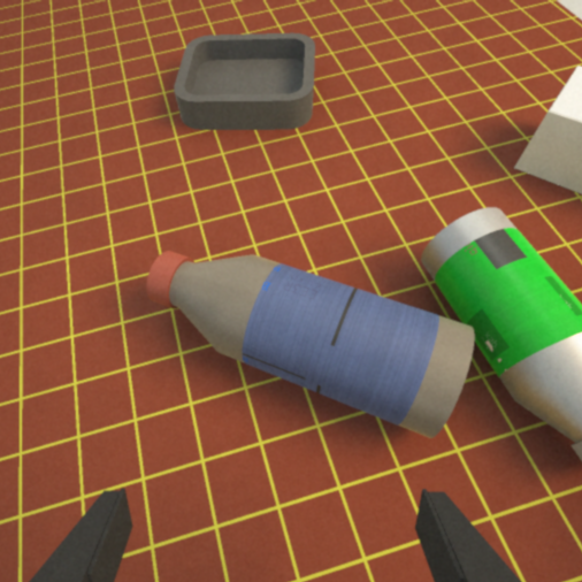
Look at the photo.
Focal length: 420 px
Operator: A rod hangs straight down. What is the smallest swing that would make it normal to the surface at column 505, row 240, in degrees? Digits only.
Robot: 4
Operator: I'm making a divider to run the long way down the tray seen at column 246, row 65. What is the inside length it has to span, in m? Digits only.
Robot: 0.09
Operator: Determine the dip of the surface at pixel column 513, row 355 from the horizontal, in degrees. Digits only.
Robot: 67
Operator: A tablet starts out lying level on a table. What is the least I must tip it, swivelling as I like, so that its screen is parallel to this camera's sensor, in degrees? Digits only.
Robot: 31
